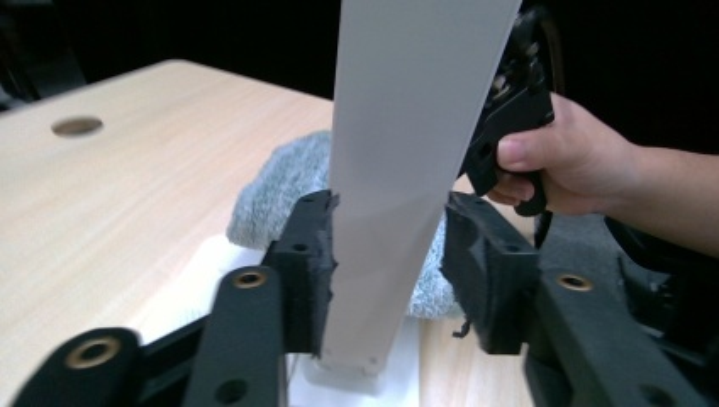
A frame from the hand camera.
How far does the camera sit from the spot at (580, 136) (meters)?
The camera sees the spot at (580, 136) at a depth of 0.221 m.
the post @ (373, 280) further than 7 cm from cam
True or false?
True
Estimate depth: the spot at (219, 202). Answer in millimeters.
The spot at (219, 202) appears at a camera distance of 348 mm.
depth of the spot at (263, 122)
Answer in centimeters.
Seen from the camera, the spot at (263, 122) lies at a depth of 48.1 cm.
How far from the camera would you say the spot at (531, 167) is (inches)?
The camera is separated from the spot at (531, 167) by 8.3 in.
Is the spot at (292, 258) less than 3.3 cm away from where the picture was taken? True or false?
False
